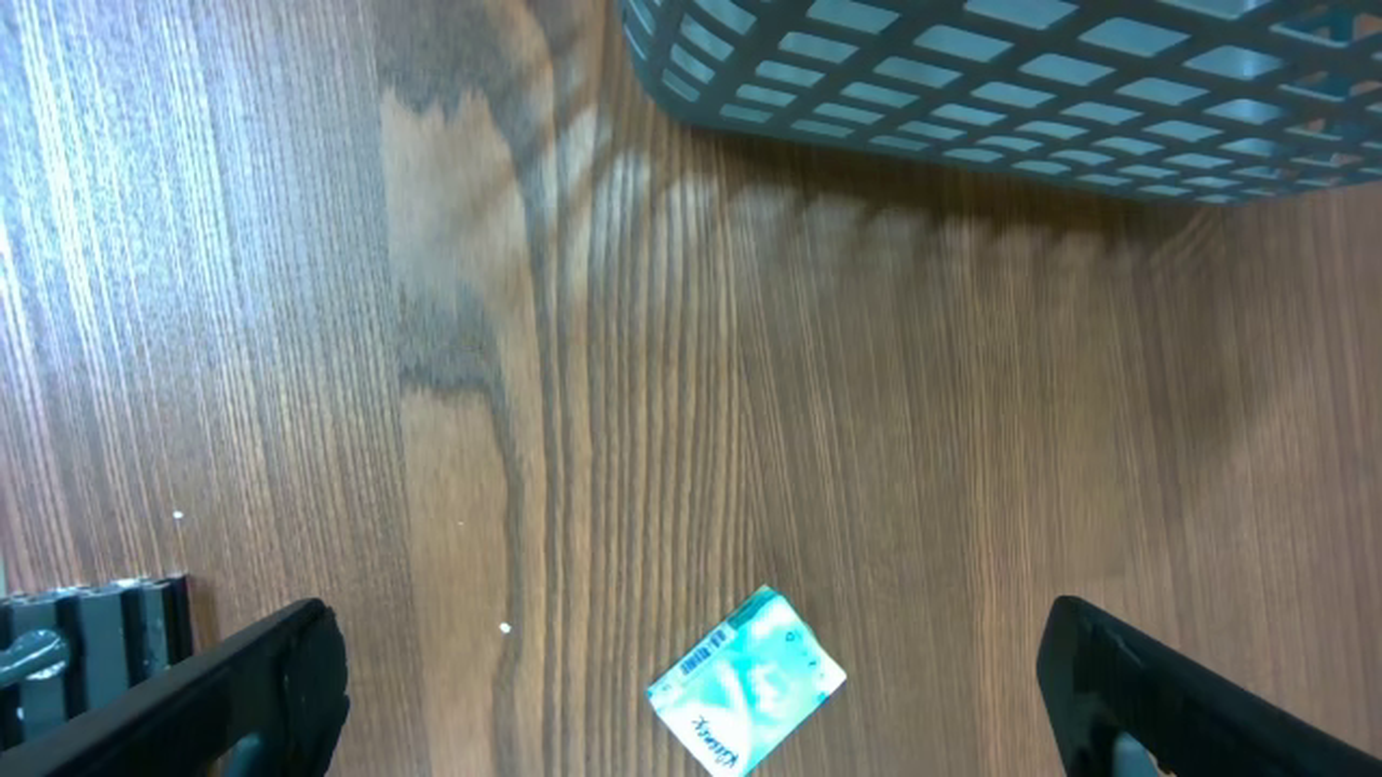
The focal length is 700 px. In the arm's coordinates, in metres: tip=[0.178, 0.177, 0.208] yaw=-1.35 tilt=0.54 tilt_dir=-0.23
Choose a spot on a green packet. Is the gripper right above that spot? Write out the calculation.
Green packet: pixel (743, 680)
Spot straight below the gripper: (560, 477)
Error right in the image ≈ 0.079 m
Error up in the image ≈ -0.088 m
Image right, in the arm's axes = (cos(yaw), sin(yaw)) = (cos(-1.35), sin(-1.35)) = (0.219, -0.976)
Image up, in the arm's axes = (-sin(yaw), cos(yaw)) = (0.976, 0.219)
Move = error right × image right + error up × image up = 0.079 × (0.219, -0.976) + (-0.088) × (0.976, 0.219) = (-0.069, -0.096) m
New position = tip + move = (0.178, 0.177) + (-0.069, -0.096) = (0.109, 0.081) m
Length of the move = √((-0.069)² + (-0.096)²) = 0.118 m
Lined up (within 0.02 m)? 0.118 ≥ 0.02, so no
